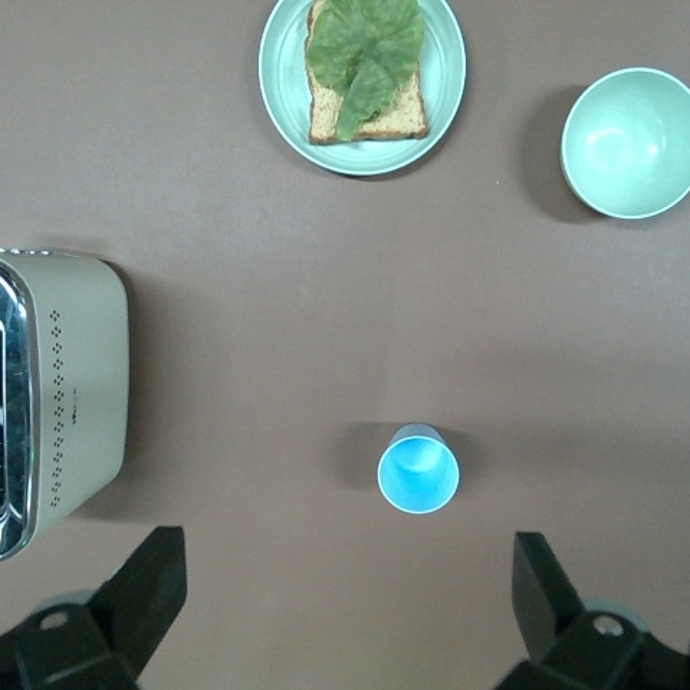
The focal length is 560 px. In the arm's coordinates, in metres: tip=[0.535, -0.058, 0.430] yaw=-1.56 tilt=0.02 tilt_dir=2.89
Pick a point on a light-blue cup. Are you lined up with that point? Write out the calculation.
Light-blue cup: at (417, 467)
Where the gripper would land: (378, 366)
Error right in the picture ≈ 0.039 m
Error up in the picture ≈ -0.109 m
Picture right, in the arm's axes = (cos(yaw), sin(yaw)) = (cos(-1.56), sin(-1.56)) = (0.011, -1.000)
Picture up, in the arm's axes = (-sin(yaw), cos(yaw)) = (1.000, 0.011)
Move = error right × picture right + error up × picture up = 0.039 × (0.011, -1.000) + (-0.109) × (1.000, 0.011) = (-0.109, -0.040) m
Goal = tip + move = (0.535, -0.058) + (-0.109, -0.040) = (0.426, -0.098) m
Length of the move = √((-0.109)² + (-0.040)²) = 0.116 m
Lined up (within 0.02 m)? 0.116 ≥ 0.02, so no
